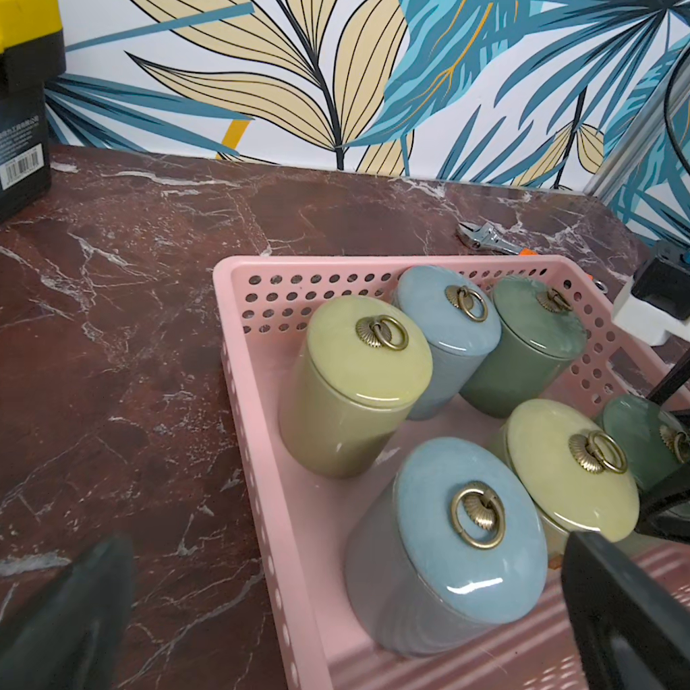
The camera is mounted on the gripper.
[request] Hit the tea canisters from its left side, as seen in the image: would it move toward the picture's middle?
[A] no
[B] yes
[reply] A
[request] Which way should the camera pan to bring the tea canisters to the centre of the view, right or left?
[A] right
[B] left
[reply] A
